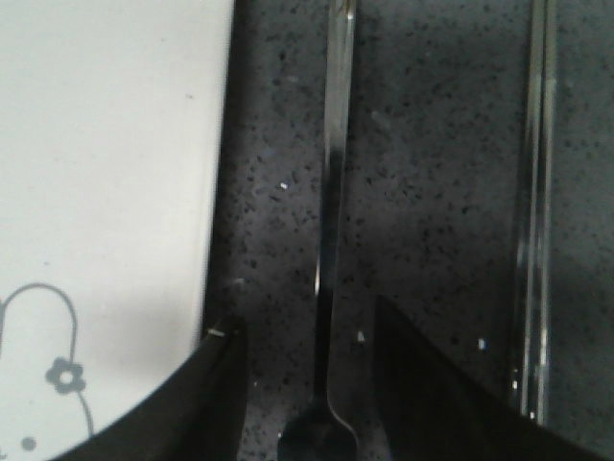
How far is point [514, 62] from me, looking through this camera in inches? 6.0 inches.
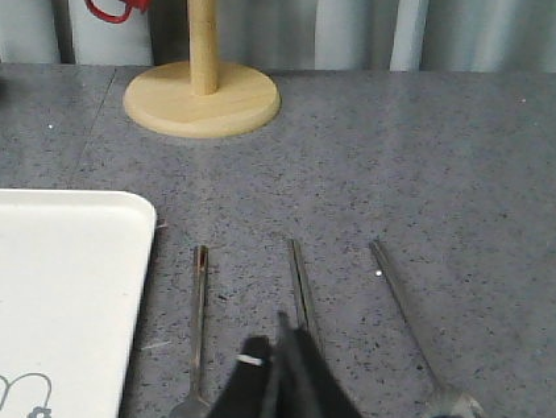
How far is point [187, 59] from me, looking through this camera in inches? 28.1 inches.
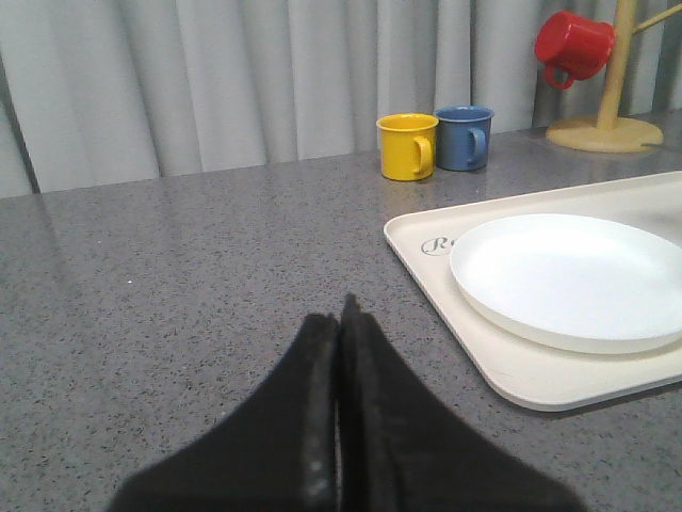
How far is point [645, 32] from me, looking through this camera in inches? 31.4 inches.
